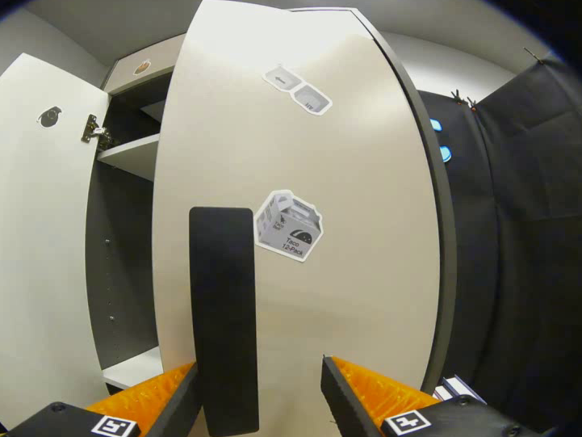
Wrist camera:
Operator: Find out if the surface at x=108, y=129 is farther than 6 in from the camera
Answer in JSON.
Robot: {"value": true}
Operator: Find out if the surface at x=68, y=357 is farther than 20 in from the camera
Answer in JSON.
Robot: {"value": false}
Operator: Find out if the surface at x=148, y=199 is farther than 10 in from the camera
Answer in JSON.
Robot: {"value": true}
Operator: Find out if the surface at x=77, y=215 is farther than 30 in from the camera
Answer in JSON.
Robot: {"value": false}
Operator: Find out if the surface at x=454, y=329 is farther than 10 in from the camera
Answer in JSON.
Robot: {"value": true}
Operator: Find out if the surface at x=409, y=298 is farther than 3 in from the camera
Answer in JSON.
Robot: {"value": true}
